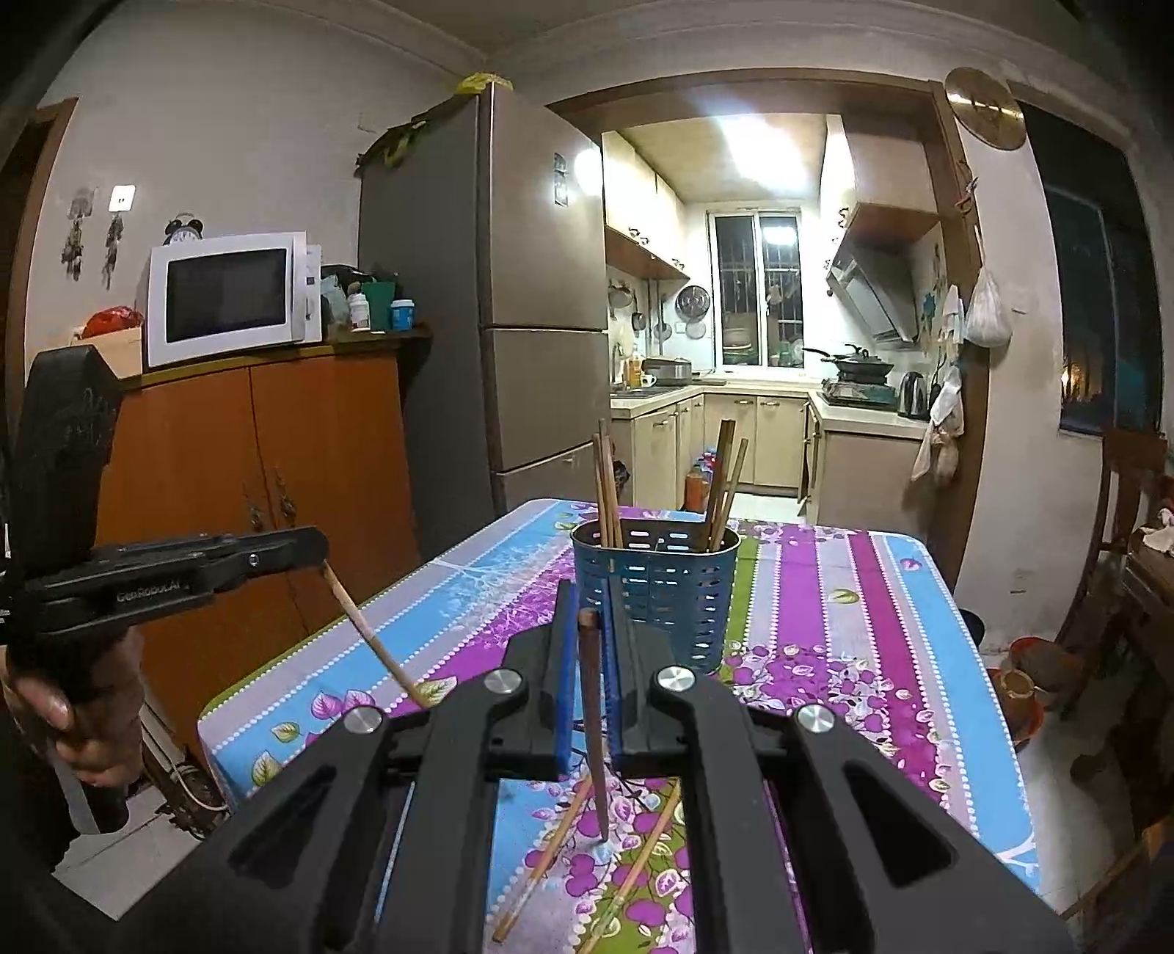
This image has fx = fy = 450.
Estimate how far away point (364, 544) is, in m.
1.010
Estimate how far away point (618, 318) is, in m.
3.019
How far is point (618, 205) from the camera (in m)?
2.007
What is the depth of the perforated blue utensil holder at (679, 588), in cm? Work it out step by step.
Actual size ≈ 14.2 cm
Opposite edges: (577, 579), (729, 601)
Size in pixels = √((729 − 577)² + (601 − 579)²) = 154 px
Depth = focal length × actual size / size in pixels = 450 × 14.2 / 154 = 41.5 cm
